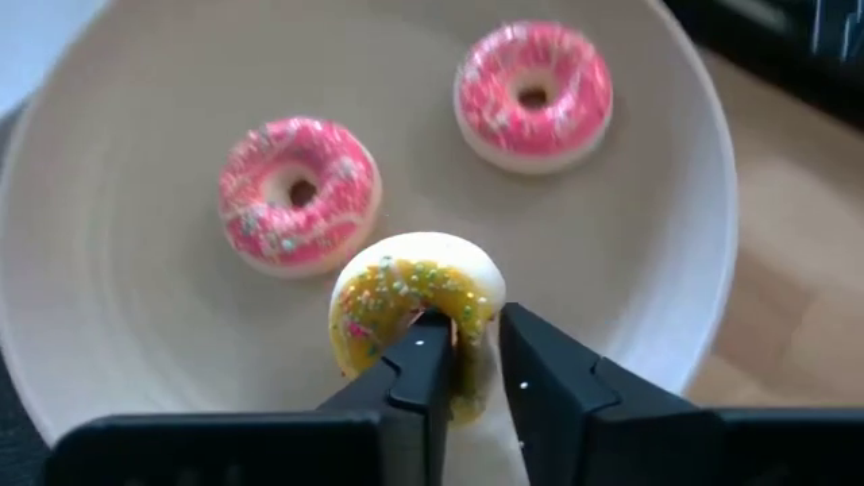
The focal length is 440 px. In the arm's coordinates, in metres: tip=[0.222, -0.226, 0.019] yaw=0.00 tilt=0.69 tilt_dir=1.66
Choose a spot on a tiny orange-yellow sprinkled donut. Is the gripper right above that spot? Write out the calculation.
Tiny orange-yellow sprinkled donut: pixel (404, 297)
Where the gripper would land: (480, 318)
Offset right in the picture: about -0.018 m
Offset up in the picture: about 0.003 m
Picture right, in the arm's axes = (cos(yaw), sin(yaw)) = (cos(0.00), sin(0.00)) = (1.000, 0.000)
Picture up, in the arm's axes = (-sin(yaw), cos(yaw)) = (0.000, 1.000)
Move = offset right * picture right + offset up * picture up = -0.018 * (1.000, 0.000) + 0.003 * (0.000, 1.000) = (-0.018, 0.003) m
New position = tip + move = (0.222, -0.226) + (-0.018, 0.003) = (0.204, -0.223) m
Length of the move = sqrt((-0.018)^2 + 0.003^2) = 0.018 m
Lined up (within 0.02 m)? 0.018 < 0.02, so yes
